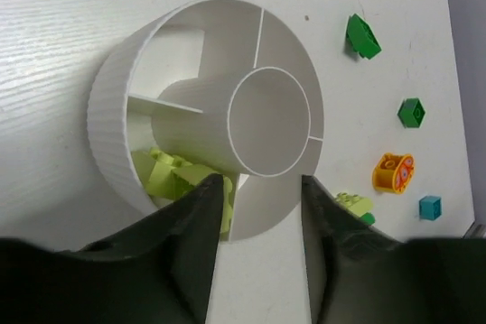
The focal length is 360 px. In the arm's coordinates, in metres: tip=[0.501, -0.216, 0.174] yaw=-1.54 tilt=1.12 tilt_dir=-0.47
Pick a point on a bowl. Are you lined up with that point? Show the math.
Bowl: pixel (109, 102)
Going straight down, the gripper lands at: (181, 173)
Offset right in the image ≈ -0.036 m
Offset up in the image ≈ 0.038 m
Image right, in the arm's axes = (cos(yaw), sin(yaw)) = (cos(-1.54), sin(-1.54)) = (0.031, -1.000)
Image up, in the arm's axes = (-sin(yaw), cos(yaw)) = (1.000, 0.031)
Move = offset right · image right + offset up · image up = -0.036 · (0.031, -1.000) + 0.038 · (1.000, 0.031) = (0.037, 0.037) m
Target = tip + move = (0.501, -0.216) + (0.037, 0.037) = (0.538, -0.179) m
Distance to move = √(0.037² + 0.037²) = 0.052 m
Lined up (within 0.02 m)? 0.052 ≥ 0.02, so no
